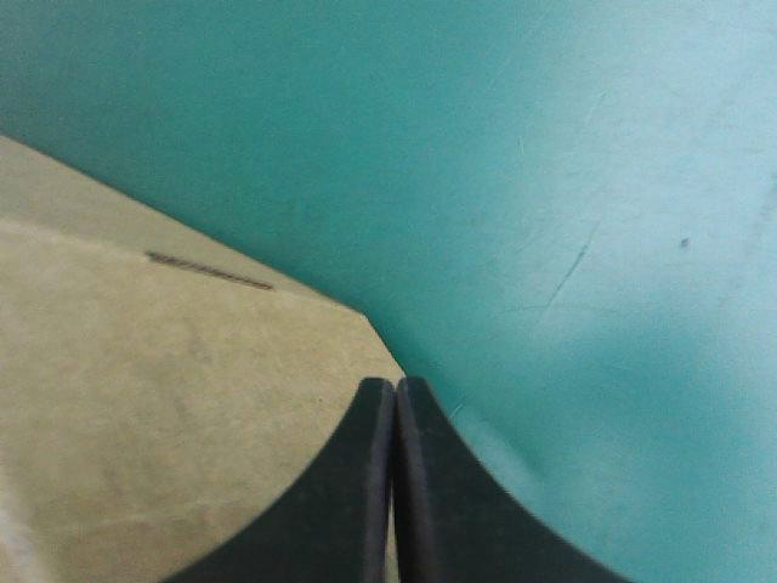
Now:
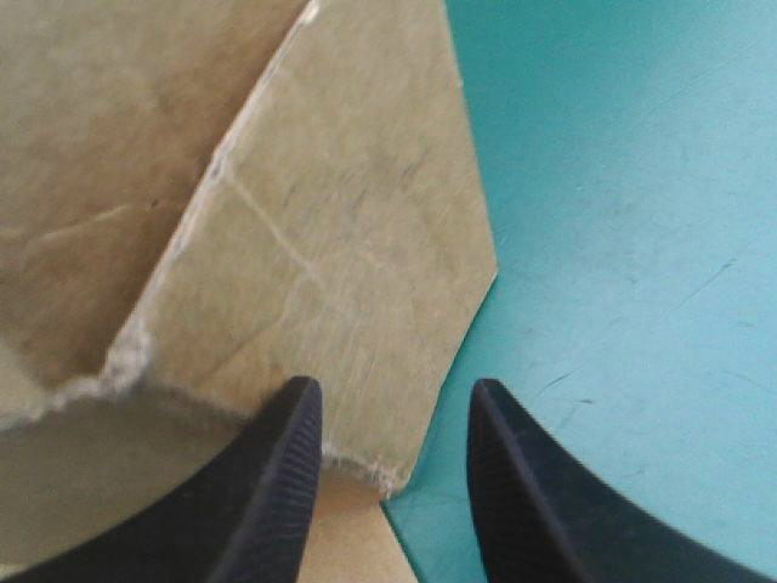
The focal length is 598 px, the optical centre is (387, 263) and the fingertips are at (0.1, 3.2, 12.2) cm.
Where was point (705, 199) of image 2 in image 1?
[548, 188]
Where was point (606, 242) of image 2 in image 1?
[470, 256]
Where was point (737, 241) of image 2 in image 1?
[586, 225]
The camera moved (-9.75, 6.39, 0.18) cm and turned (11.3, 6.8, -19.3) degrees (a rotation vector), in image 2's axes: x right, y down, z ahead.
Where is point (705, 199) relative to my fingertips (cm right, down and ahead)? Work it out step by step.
Same point in image 1: (548, 188)
Lens distortion: small
Without the rotation = (548, 188) rotated by (-11.3, -6.8, 19.3) degrees = (471, 349)
Parallax in x = 471 - 705 = -234 px
Pixels from centre = 471 - 387 = 84 px
Depth = (focal length * move right - pixels from centre * move ahead) / parallax = (598 * (-9.75) - 84 * 0.18) / (-234) = (-5830.5 - 15.12) / (-234) = -5845.62 / (-234) = 25.0 cm
Right of the camera = (x - centre x) * depth / focal length = (705 - 387) * 25.0 / 598 = 13.3 cm
Down from the camera = (y - centre y) * depth / focal length = (199 - 263) * 25.0 / 598 = -2.7 cm
From the fingertips = (right, down, depth) - fingertips = (13.3, -2.7, 25.0) - (0.1, 3.2, 12.2) = (13.2, -5.9, 12.8) cm
Would the fingertips close on that exact spot? no
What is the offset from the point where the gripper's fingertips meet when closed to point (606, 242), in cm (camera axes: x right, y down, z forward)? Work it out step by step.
Same point in image 1: (470, 256)
Lens distortion: small
Without the rotation = (470, 256) rotated by (-11.3, -6.8, 19.3) degrees = (378, 389)
Parallax in x = 378 - 606 = -228 px
Pixels from centre = 378 - 387 = -9 px
Depth = (focal length * move right - pixels from centre * move ahead) / parallax = (598 * (-9.75) - (-9) * 0.18) / (-228) = (-5830.5 - (-1.62)) / (-228) = -5828.88 / (-228) = 25.6 cm
Right of the camera = (x - centre x) * depth / focal length = (606 - 387) * 25.6 / 598 = 9.4 cm
Down from the camera = (y - centre y) * depth / focal length = (242 - 263) * 25.6 / 598 = -0.9 cm
From the fingertips = (right, down, depth) - fingertips = (9.4, -0.9, 25.6) - (0.1, 3.2, 12.2) = (9.3, -4.1, 13.4) cm
Would the fingertips close on that exact spot? no
